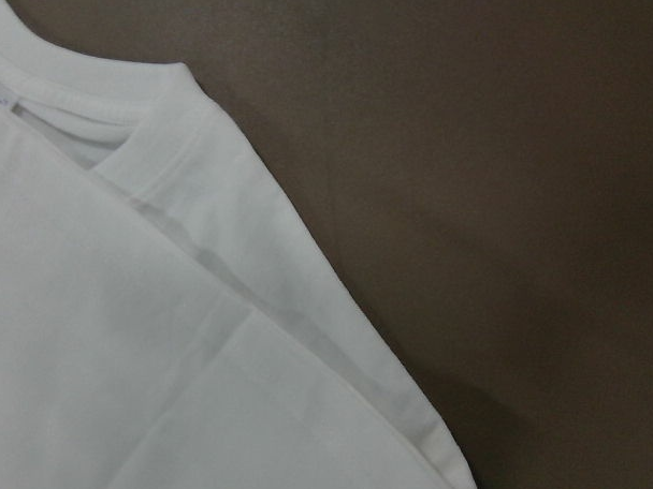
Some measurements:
Range to the spot at <246, 357> (centimetres)? Leave out the unit.
19.1
What is the distance between the spot at <295, 449> and the spot at <212, 148>, measured point to point (centimetres)? Leave out the unit.
12.2
What's the depth of the spot at <212, 148> in this frame (centimetres)? Leave out the unit.
20.2
Estimate how far the spot at <403, 247> lies from the spot at <407, 55> in the physical scene. I need it in centimetres. Leave out the unit.
7.4
Q: distance between the spot at <285, 262> and the spot at <325, 188> (centimetres)? Leave out the unit.
3.3
